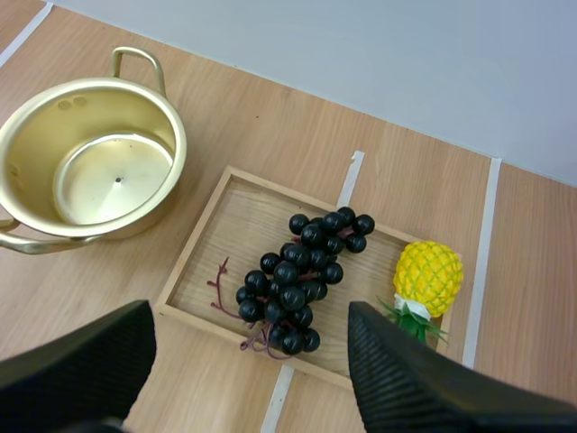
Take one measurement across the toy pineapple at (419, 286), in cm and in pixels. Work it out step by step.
Physical span ≈ 5.4 cm
Edges: (394, 276), (453, 301)
Apparent span = √((453 − 394)² + (301 − 276)²) = 64 px
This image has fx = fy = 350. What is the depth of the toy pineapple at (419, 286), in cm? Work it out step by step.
Distance from the camera = focal length × physical span / apparent span = 350 × 5.4 / 64 = 29.5 cm
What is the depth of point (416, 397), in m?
0.066
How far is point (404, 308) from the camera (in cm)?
30.0
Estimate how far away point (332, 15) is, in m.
0.340
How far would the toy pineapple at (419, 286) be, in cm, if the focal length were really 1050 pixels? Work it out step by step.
Distance from the camera = focal length × physical span / apparent span = 1050 × 5.4 / 64 = 88.6 cm
